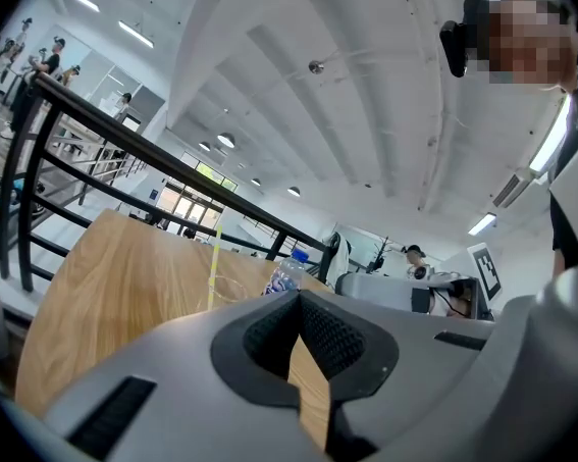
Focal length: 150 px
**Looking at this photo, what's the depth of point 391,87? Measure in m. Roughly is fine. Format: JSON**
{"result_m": 1.6}

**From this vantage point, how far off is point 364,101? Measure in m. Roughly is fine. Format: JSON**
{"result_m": 2.2}

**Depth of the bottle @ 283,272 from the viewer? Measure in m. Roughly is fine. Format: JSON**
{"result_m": 0.3}

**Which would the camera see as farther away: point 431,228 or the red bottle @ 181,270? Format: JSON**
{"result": null}

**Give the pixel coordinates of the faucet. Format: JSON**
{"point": null}

